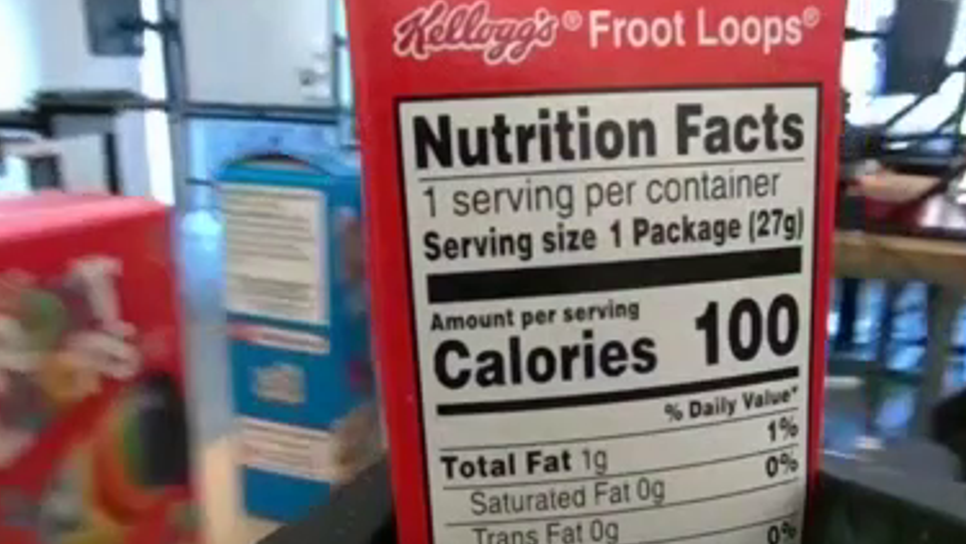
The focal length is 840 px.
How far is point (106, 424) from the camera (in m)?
0.17
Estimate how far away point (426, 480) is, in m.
0.08
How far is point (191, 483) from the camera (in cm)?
20.3
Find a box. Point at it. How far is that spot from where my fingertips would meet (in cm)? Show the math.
Where the fingertips would meet: at (579, 484), depth: about 11.0 cm
Box: at (611, 331), depth: about 7.7 cm
Forward = object depth - fingertip depth = 7.7 - 11.0 = -3.3 cm
Right of the fingertips: about 0.0 cm
Down from the fingertips: about -2.0 cm
Straight-line distance = sqrt(forward^2 + right^2 + down^2) = sqrt((-3.3)^2 + 0.0^2 + (-2.0)^2) = 3.9 cm
